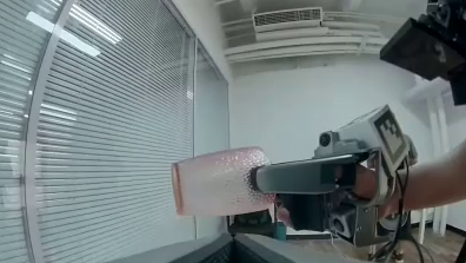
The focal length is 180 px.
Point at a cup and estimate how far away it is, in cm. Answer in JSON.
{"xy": [214, 182], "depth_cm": 16.1}
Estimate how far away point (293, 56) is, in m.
2.417
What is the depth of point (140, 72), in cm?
85.4
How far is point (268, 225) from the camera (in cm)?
221.7
